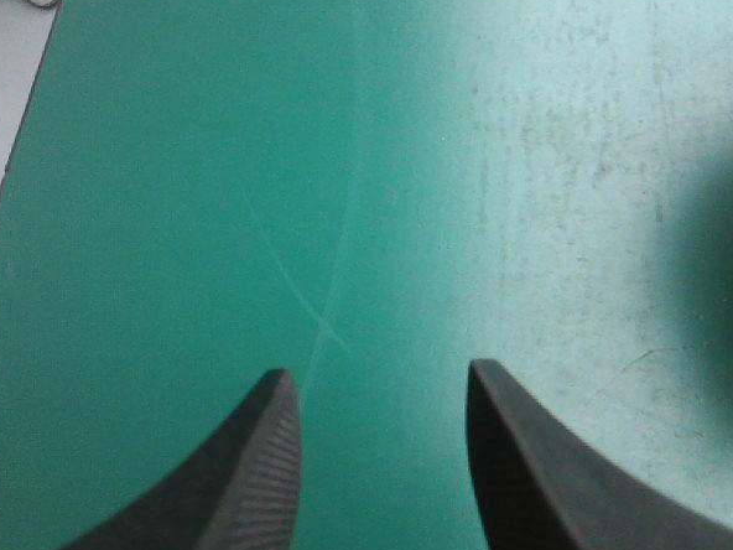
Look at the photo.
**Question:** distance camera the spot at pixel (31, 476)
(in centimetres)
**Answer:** 29.3

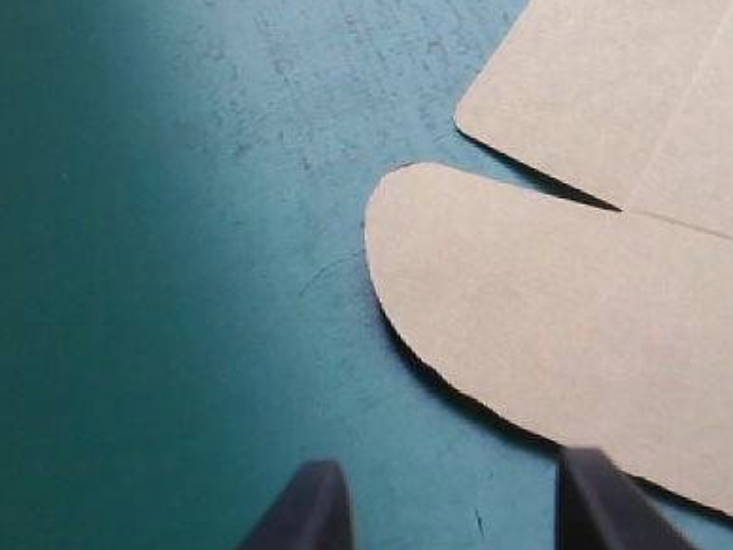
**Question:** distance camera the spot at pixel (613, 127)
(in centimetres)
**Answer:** 39.5

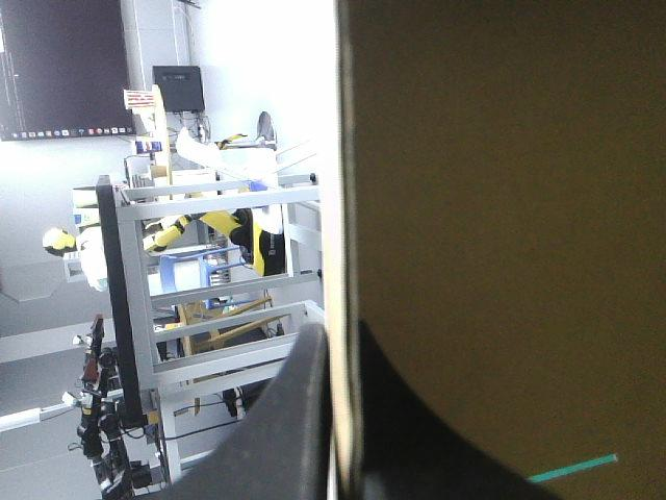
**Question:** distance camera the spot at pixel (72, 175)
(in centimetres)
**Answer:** 508.1

